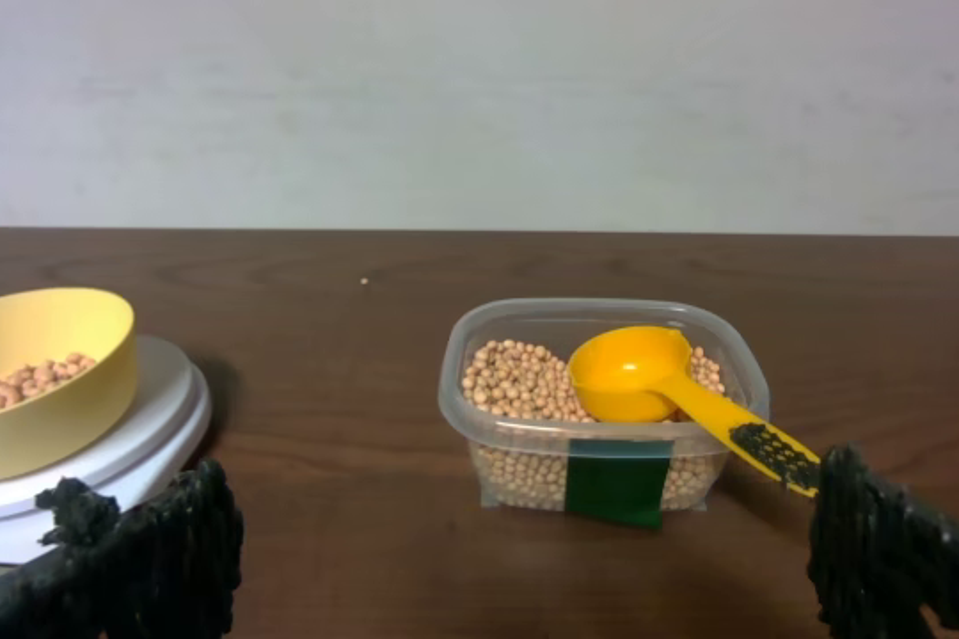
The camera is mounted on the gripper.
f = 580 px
[request] right shift needed to reach the pale yellow bowl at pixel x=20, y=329?
a: No b: Yes
[reply] a: No
[request] Does the TCP fall short of the pale yellow bowl after 400mm along its heading?
a: Yes b: No
[reply] b: No
[request] Compared with the jaws, is the yellow scoop on the left or the right?
a: left b: right
[reply] b: right
